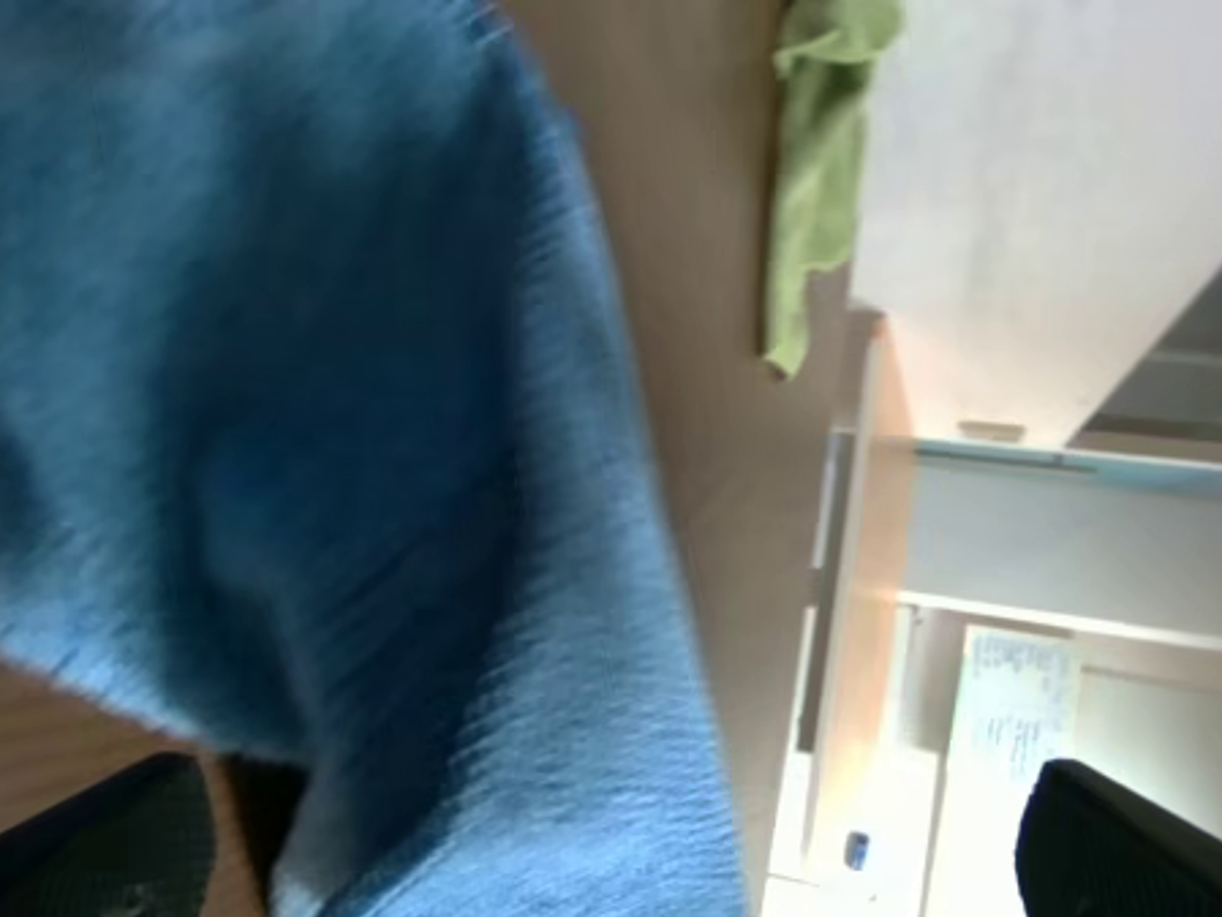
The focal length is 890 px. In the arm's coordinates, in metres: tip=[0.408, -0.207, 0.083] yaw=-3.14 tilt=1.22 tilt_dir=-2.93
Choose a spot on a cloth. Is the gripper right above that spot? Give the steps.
Cloth: pixel (186, 420)
Where the gripper would land: (4, 661)
Error right in the picture ≈ 0.034 m
Error up in the picture ≈ 0.030 m
Picture right, in the arm's axes = (cos(yaw), sin(yaw)) = (cos(-3.14), sin(-3.14)) = (-1.000, -0.002)
Picture up, in the arm's axes = (-sin(yaw), cos(yaw)) = (0.002, -1.000)
Move = error right * picture right + error up * picture up = 0.034 * (-1.000, -0.002) + 0.030 * (0.002, -1.000) = (-0.034, -0.030) m
New position = tip + move = (0.408, -0.207) + (-0.034, -0.030) = (0.374, -0.237) m
Length of the move = sqrt((-0.034)^2 + (-0.030)^2) = 0.045 m
Lined up (within 0.02 m)? 0.045 >= 0.02, so no
